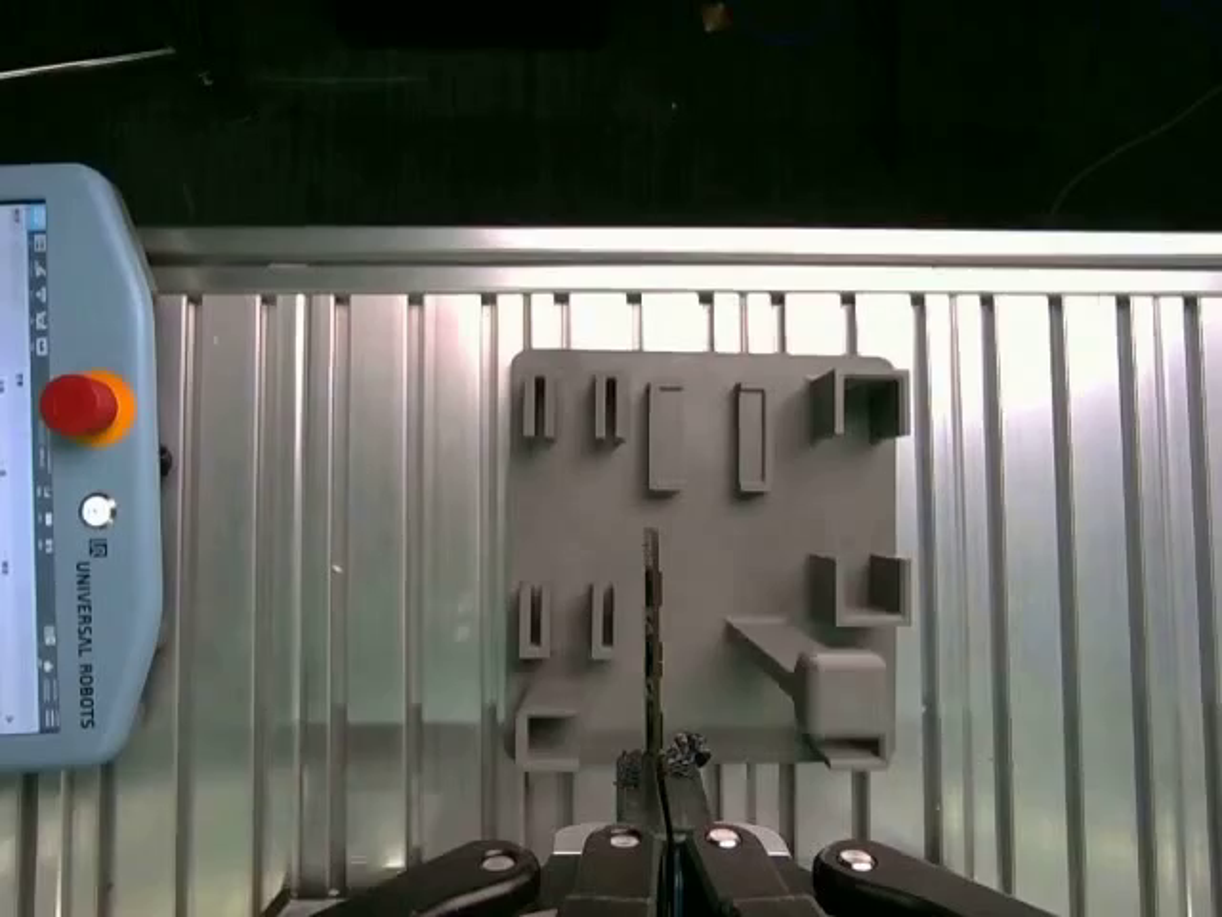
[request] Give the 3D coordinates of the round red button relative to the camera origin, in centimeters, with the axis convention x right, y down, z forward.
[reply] (-24.4, -2.9, 34.5)
